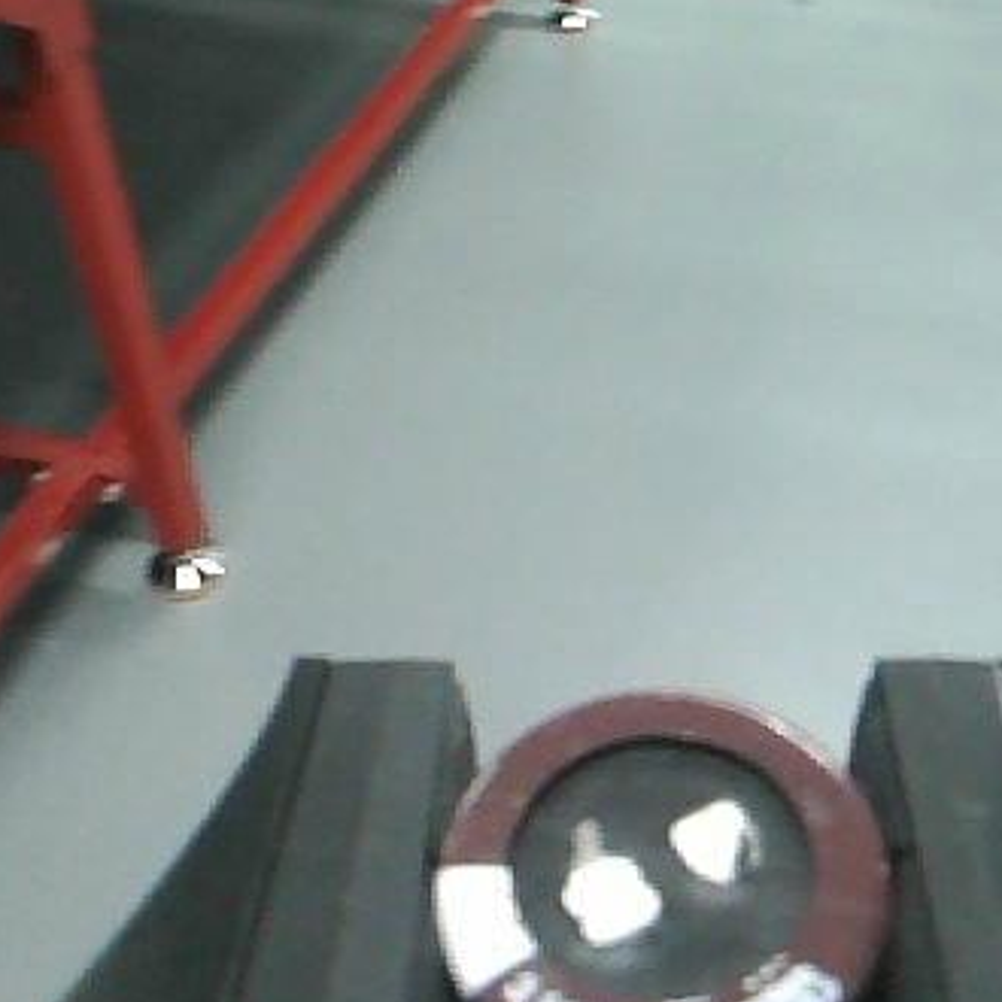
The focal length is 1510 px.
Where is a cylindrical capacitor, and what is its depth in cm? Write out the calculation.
Location: (666, 882)
Edges: (438, 915), (888, 915)
Apparent size = 888 - 438 = 450 px
True size ~ 3.1 cm
Distance = focal length * true size / apparent size = 1510 * 3.1 / 450 = 10.4 cm
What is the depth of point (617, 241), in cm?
204.8
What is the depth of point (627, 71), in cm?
244.5
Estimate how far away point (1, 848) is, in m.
1.320
